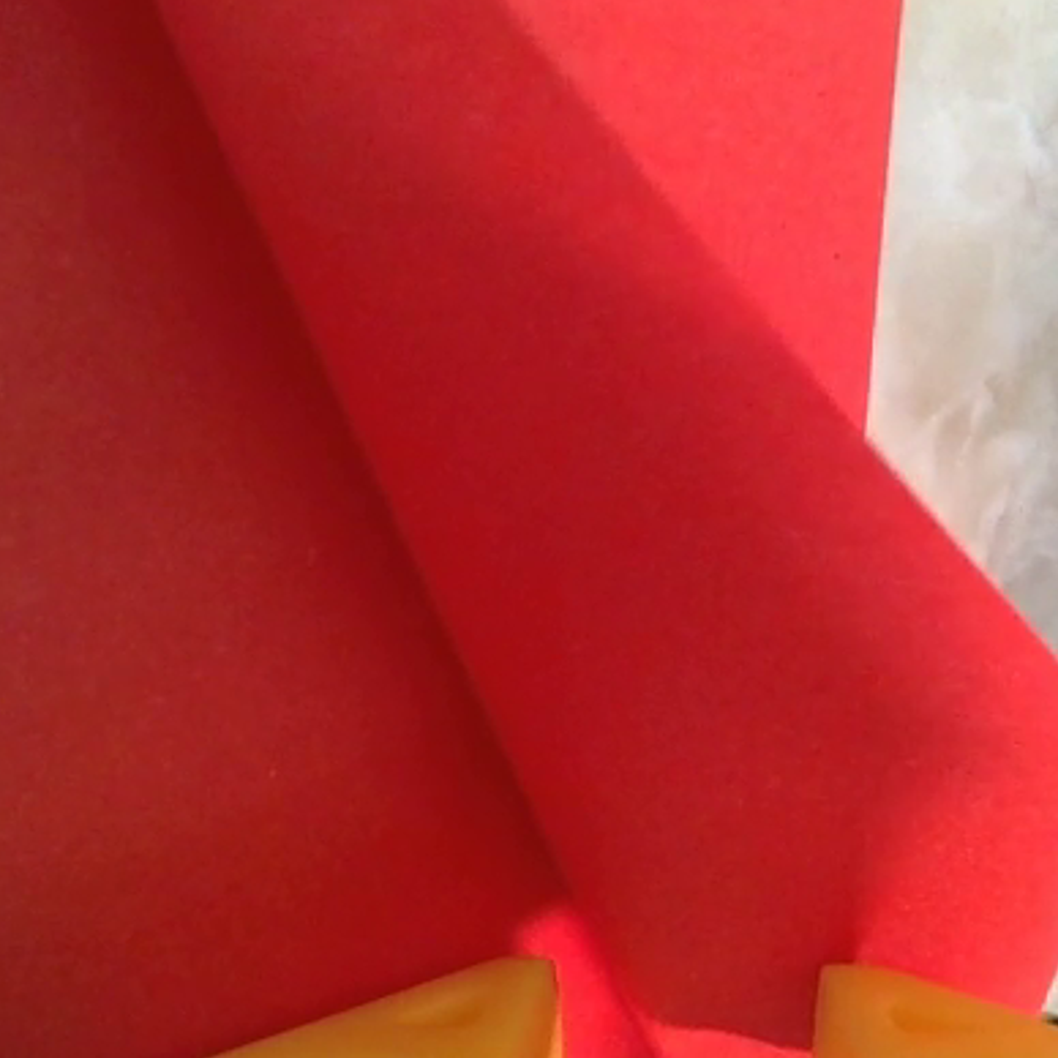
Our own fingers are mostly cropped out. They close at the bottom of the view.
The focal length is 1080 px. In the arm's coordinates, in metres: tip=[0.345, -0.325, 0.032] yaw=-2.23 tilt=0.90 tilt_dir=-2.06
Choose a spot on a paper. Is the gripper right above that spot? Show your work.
Paper: at (647, 503)
Going straight down, the gripper lands at: (651, 991)
Offset right in the picture ≈ 0.001 m
Offset up in the picture ≈ 0.044 m
Picture right, in the arm's axes = (cos(yaw), sin(yaw)) = (cos(-2.23), sin(-2.23)) = (-0.612, -0.790)
Picture up, in the arm's axes = (-sin(yaw), cos(yaw)) = (0.790, -0.612)
Move = offset right × picture right + offset up × picture up = 0.001 × (-0.612, -0.790) + 0.044 × (0.790, -0.612) = (0.034, -0.028) m
New position = tip + move = (0.345, -0.325) + (0.034, -0.028) = (0.379, -0.353) m
Length of the move = √(0.034² + (-0.028)²) = 0.044 m
Lined up (within 0.02 m)? 0.044 ≥ 0.02, so no
